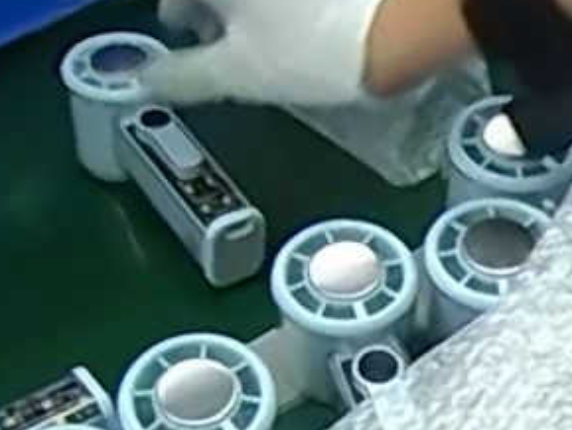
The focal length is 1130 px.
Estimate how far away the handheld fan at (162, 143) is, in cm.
56.3
